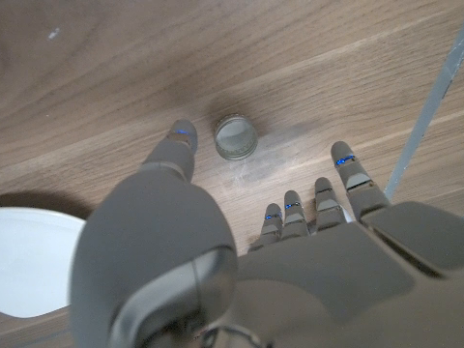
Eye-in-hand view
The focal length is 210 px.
Operator: Grasp planning: width of the bottle cap?
Robot: It measures about 4.1 centimeters.
Operator: Compute the depth of the bottle cap in camera coordinates.
Robot: It's about 20.3 centimeters away.
